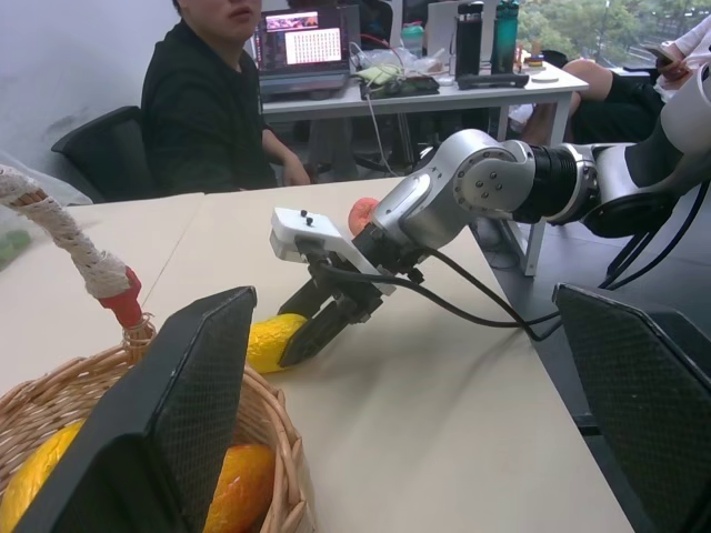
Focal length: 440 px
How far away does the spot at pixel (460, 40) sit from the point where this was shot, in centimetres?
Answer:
about 104.9 cm
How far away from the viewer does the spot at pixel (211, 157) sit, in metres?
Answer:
about 0.933 m
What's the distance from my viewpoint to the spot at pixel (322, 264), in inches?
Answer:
about 12.5 in
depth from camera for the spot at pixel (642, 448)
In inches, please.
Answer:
about 2.8 in
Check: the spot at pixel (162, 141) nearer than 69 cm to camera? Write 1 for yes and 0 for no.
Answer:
0
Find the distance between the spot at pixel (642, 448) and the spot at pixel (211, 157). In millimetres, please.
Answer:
about 968 mm
